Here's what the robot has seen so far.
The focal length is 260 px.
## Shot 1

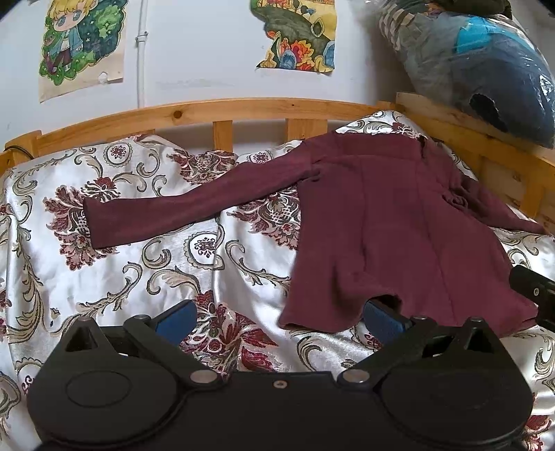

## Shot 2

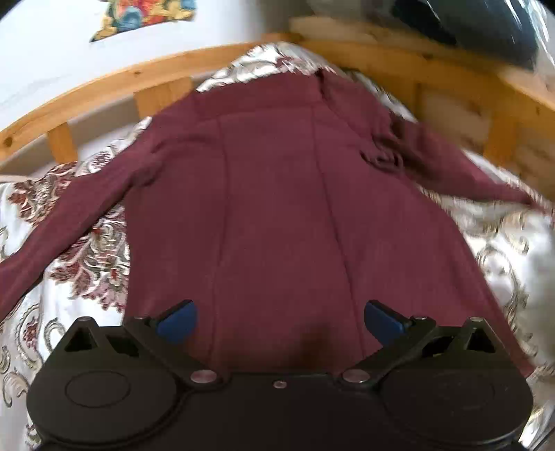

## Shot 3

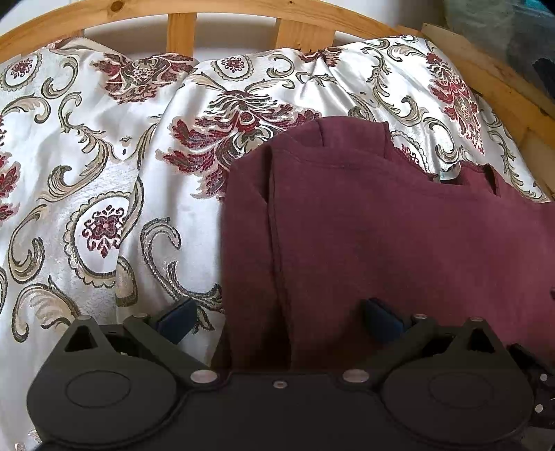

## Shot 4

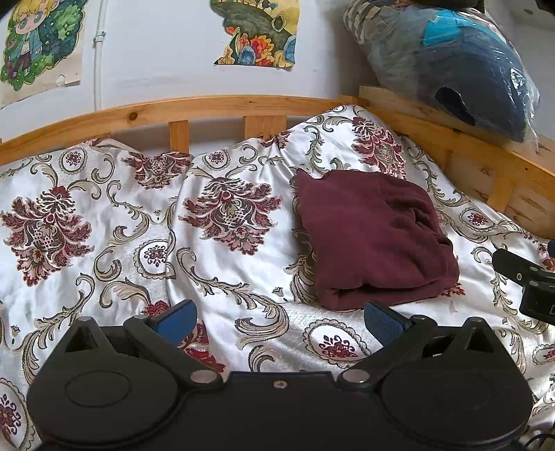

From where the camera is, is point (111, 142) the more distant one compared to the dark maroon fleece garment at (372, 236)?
Yes.

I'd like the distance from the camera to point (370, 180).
45.0 centimeters.

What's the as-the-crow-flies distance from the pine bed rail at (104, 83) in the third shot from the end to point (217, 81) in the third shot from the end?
21.8 centimeters.

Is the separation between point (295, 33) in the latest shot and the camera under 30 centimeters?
No.

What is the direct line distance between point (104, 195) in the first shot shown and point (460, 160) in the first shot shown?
79.3 centimeters.

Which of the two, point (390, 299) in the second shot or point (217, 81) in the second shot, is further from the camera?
Point (217, 81) in the second shot.

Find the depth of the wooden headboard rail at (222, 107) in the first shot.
55.0 centimeters.

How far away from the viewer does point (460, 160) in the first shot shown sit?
52.6 centimeters.

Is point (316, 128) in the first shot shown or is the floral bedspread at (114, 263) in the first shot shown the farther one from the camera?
Point (316, 128) in the first shot shown.

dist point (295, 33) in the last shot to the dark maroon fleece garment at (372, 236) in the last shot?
66.2 centimeters.

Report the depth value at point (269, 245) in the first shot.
38.5 centimeters.

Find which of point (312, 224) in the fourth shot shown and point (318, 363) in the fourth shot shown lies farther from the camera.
Point (312, 224) in the fourth shot shown.

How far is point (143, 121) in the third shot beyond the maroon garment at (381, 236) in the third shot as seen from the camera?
5.0 centimeters.

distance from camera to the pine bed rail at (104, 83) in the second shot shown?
32.8 centimeters.

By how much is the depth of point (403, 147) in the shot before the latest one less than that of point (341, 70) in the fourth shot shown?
42.8 centimeters.

